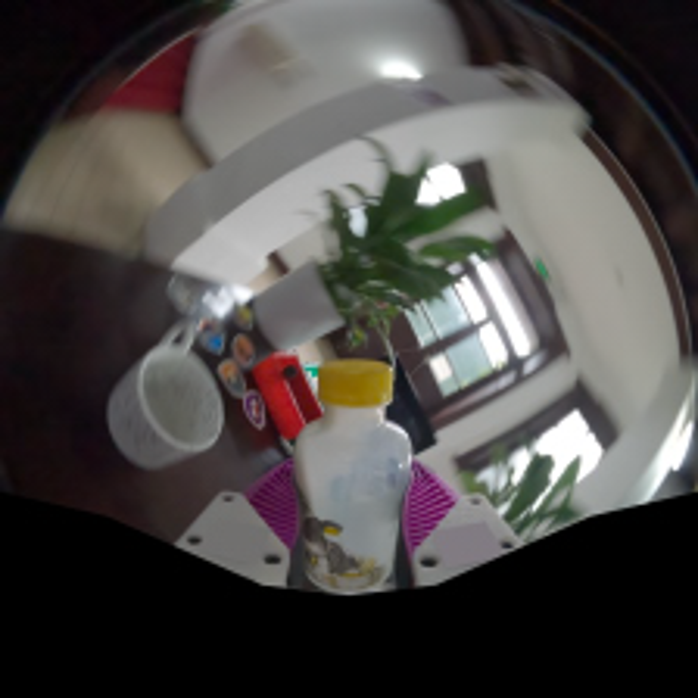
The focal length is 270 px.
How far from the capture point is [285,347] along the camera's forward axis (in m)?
0.566

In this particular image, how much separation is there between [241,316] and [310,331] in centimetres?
14.2

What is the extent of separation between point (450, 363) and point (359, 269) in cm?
333.7

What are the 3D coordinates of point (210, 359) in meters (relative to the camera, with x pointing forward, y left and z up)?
(0.345, 0.194, -0.017)

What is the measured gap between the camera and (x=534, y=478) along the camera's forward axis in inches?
18.66

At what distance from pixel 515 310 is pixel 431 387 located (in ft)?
5.458

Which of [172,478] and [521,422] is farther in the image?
[521,422]

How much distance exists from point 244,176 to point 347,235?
34.77 inches

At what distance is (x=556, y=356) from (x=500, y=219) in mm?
2006

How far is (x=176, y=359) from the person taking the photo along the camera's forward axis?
0.202 m

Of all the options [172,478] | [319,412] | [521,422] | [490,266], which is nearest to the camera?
[172,478]

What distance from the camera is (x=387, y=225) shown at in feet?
1.420

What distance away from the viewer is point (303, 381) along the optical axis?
49.8 centimetres

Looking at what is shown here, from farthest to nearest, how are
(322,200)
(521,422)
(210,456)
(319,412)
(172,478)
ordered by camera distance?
(521,422)
(322,200)
(319,412)
(210,456)
(172,478)

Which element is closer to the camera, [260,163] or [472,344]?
[260,163]

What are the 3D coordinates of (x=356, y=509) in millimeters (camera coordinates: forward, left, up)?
(102, -3, -69)

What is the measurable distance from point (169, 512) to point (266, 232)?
4.338 feet

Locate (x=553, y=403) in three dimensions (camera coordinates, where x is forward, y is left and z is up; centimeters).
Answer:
(275.5, -265.1, -72.5)

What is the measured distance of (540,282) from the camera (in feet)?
9.460

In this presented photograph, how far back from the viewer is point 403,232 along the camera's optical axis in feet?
1.584

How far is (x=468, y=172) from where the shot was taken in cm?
295.4

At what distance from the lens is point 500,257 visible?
338.6 centimetres

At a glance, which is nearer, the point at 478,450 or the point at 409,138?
the point at 409,138
